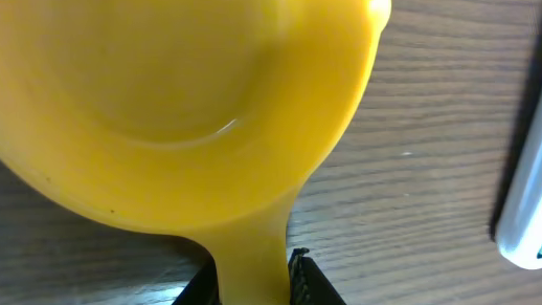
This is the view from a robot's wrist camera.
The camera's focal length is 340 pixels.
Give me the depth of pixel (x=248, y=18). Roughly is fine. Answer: ~3 inches
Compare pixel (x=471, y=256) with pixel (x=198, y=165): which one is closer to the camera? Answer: Pixel (x=198, y=165)
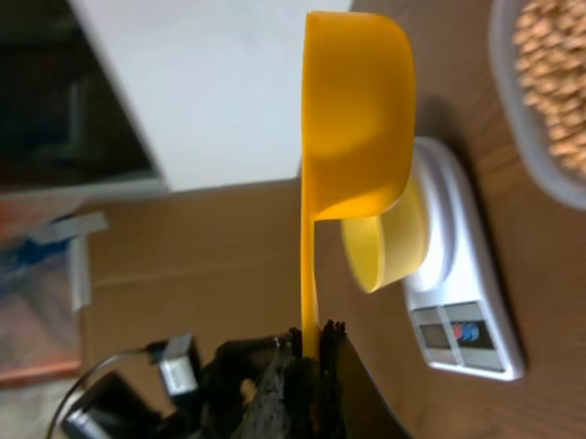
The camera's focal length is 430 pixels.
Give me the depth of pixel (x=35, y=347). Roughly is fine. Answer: ~42 inches
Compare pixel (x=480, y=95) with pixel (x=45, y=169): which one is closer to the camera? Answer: Pixel (x=480, y=95)
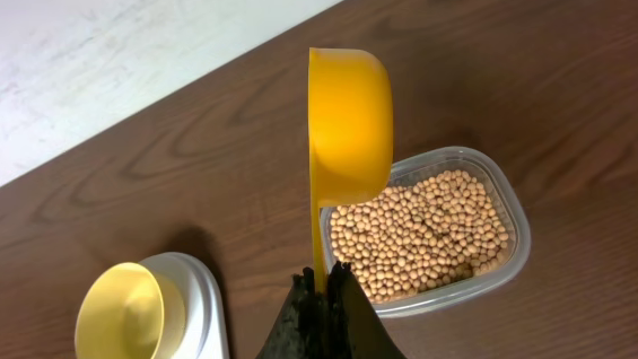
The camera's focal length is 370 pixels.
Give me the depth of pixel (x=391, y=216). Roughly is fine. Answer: ~13 inches
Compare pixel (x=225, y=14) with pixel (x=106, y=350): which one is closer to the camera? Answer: Pixel (x=106, y=350)
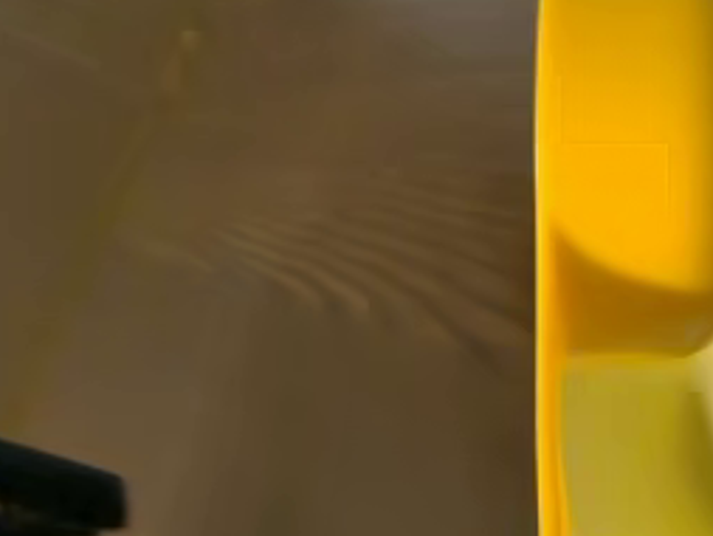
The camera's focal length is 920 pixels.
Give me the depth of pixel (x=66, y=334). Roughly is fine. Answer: ~34 inches
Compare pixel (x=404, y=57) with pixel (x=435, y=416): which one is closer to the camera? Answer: Pixel (x=435, y=416)
